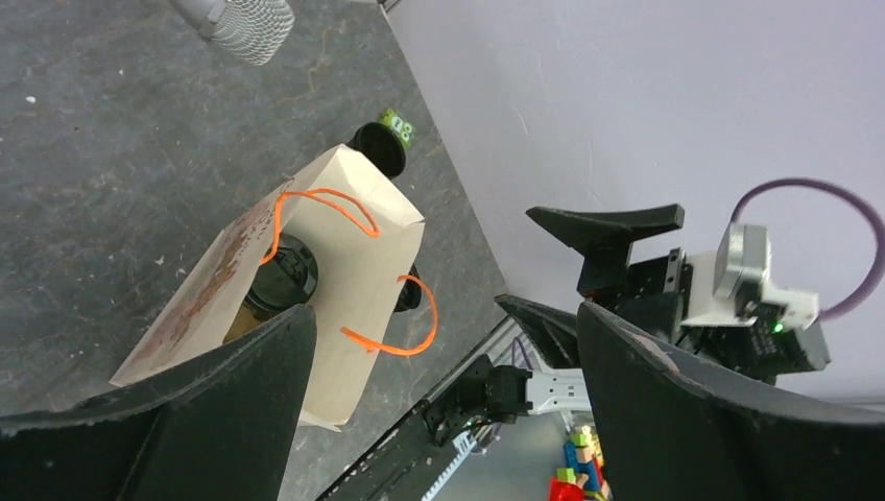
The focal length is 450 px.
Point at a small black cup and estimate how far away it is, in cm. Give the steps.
Position in the image: (376, 143)
Opposite edges: (359, 129), (404, 165)
Apparent size = √((404 - 359)² + (165 - 129)²) = 58 px
True size ≈ 8.5 cm
Distance from the camera = focal length × true size / apparent size = 450 × 8.5 / 58 = 65.9 cm
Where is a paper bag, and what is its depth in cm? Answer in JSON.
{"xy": [360, 261], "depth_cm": 48.7}
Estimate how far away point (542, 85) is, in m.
0.848
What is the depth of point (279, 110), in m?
0.684
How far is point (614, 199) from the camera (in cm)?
84.7
